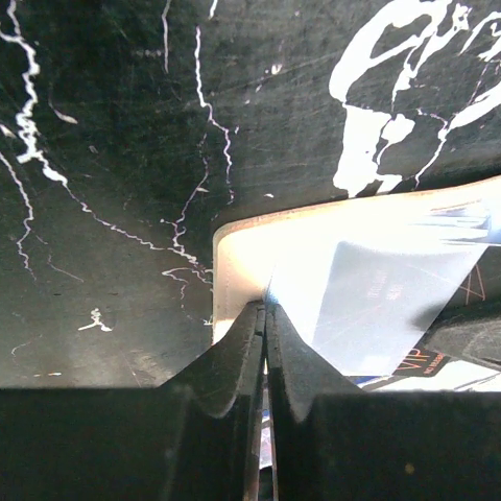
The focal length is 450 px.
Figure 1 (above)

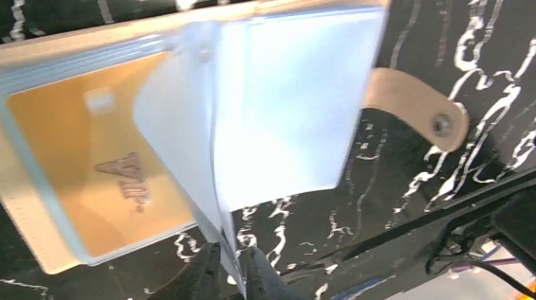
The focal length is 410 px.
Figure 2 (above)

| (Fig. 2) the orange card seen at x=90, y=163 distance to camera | 15.2 cm |
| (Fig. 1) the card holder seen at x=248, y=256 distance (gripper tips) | 3.9 cm |
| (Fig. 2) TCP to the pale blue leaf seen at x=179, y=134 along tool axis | 3.2 cm |
